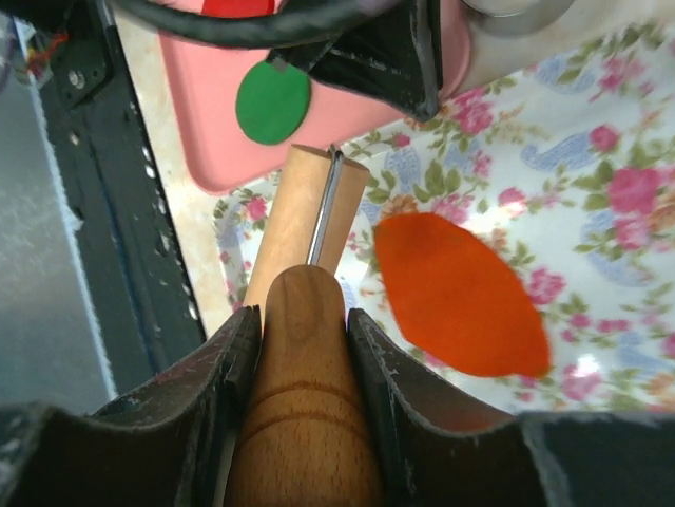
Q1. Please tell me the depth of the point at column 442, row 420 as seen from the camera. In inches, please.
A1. Estimated at 2.6 inches.

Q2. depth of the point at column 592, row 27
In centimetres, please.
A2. The depth is 24.4 centimetres.

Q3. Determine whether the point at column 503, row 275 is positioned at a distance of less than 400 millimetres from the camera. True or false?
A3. True

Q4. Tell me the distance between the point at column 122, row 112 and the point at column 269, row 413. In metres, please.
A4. Straight line: 0.387 metres.

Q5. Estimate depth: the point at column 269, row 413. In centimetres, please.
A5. It's about 9.4 centimetres away.

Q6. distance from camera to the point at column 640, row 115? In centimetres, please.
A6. I'd estimate 23.4 centimetres.

